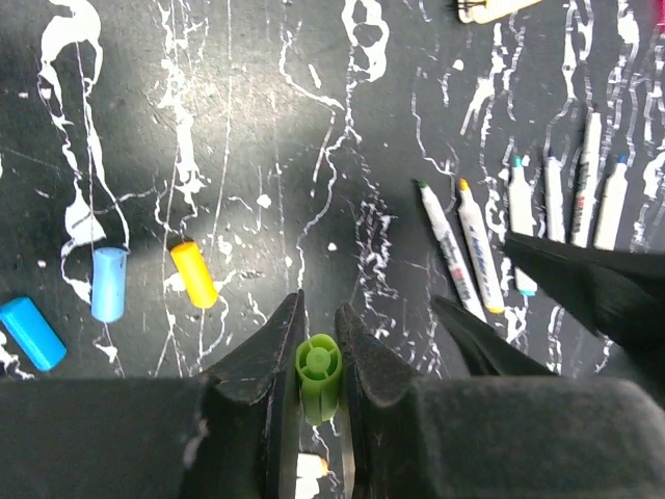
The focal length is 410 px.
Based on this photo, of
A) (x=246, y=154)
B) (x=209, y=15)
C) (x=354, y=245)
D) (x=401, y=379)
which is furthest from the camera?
(x=354, y=245)

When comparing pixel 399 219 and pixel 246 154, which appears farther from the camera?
pixel 399 219

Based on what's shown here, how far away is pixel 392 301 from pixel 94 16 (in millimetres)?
209

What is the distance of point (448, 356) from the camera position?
306 millimetres

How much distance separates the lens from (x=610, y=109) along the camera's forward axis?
0.303 metres

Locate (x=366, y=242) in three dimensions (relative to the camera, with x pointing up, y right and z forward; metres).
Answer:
(0.006, 0.024, 0.239)

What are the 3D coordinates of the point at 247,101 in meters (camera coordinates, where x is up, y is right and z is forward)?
(0.068, -0.035, 0.184)

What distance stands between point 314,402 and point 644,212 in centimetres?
40.5

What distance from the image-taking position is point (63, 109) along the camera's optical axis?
0.154m

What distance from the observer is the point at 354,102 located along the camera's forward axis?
208 millimetres

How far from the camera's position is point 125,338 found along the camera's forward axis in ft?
0.631

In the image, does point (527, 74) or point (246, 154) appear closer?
point (246, 154)

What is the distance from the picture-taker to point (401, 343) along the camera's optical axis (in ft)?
0.914

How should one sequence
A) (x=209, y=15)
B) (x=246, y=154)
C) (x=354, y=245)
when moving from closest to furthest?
(x=209, y=15) < (x=246, y=154) < (x=354, y=245)

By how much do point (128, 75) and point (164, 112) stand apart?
0.019 metres

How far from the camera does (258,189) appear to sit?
0.655 ft

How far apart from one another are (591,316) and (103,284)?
23.4 cm

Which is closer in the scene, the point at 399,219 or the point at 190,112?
the point at 190,112

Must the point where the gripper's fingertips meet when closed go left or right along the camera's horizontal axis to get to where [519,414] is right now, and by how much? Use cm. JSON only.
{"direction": "right", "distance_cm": 1.7}

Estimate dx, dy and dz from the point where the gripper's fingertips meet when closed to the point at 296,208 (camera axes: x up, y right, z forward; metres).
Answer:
(0.042, -0.013, 0.063)

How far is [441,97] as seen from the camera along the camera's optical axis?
0.758 ft

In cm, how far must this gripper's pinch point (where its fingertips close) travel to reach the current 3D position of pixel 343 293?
9.5

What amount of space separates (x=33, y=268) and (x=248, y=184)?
9.7 centimetres

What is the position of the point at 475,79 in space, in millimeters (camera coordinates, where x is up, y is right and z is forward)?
(102, 88, 238)

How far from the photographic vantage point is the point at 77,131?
159 millimetres

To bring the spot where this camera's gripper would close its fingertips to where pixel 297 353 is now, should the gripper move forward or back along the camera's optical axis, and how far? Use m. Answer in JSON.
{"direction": "back", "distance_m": 0.047}

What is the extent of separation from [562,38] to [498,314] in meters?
0.196
